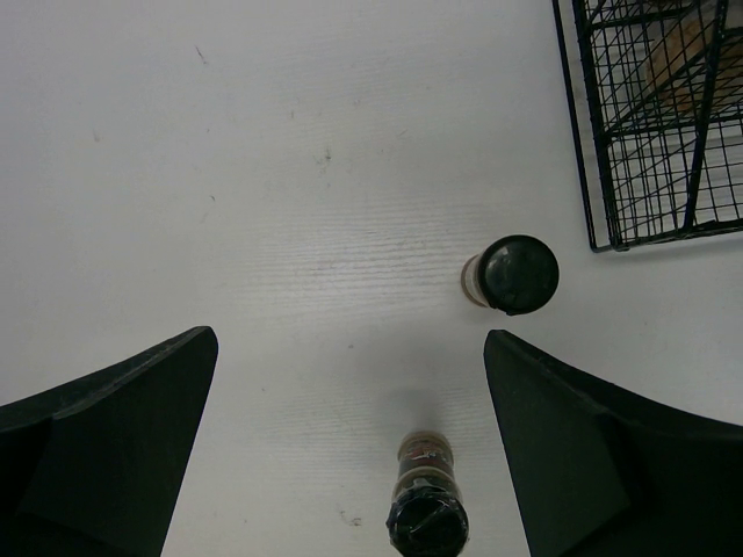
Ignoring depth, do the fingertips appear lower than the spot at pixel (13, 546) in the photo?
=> no
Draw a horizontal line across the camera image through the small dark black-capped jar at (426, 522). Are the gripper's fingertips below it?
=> no
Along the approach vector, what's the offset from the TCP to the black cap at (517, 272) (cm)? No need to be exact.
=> roughly 7cm
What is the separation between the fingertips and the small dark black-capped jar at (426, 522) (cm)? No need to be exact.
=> roughly 13cm
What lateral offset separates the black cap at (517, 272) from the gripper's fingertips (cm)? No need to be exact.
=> right by 8cm
